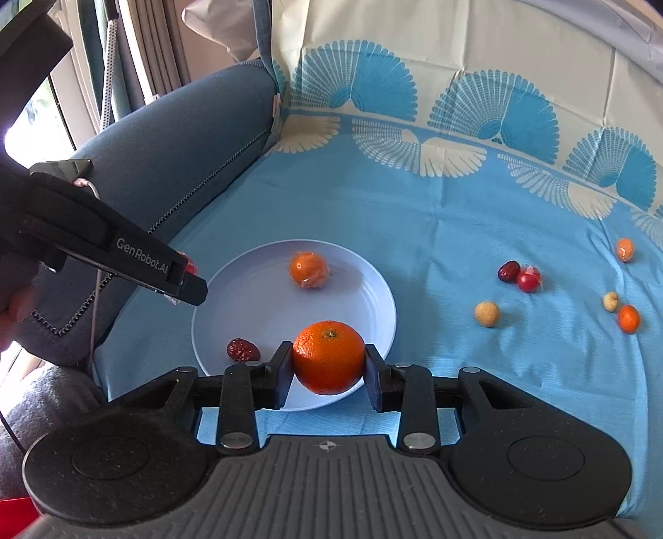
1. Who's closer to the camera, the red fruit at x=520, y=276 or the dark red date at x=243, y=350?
the dark red date
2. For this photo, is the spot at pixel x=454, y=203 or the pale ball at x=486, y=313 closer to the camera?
the pale ball at x=486, y=313
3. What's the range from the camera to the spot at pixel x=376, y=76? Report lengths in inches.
20.2 inches
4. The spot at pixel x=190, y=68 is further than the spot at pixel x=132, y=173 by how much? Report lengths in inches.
19.3 inches
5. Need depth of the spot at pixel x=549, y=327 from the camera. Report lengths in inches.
11.3 inches
